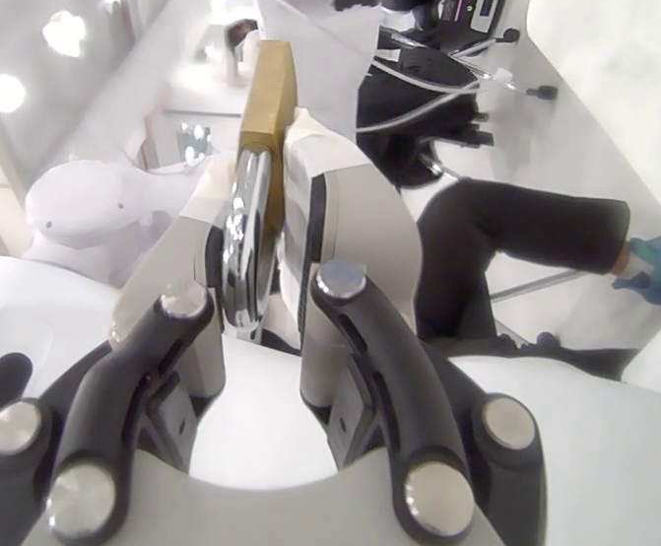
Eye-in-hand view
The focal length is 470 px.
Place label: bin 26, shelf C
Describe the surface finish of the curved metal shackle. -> It is smooth, shiny and reflective.
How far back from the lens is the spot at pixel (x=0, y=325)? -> roughly 29.7 centimetres
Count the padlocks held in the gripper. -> There is one padlock in the gripper.
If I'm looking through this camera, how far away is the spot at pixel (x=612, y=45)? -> roughly 35.4 centimetres
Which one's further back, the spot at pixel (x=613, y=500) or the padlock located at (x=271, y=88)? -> the spot at pixel (x=613, y=500)
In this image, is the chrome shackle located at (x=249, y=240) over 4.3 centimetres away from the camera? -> yes
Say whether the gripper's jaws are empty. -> No, the gripper's jaws are not empty.
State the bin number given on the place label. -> Bin 26
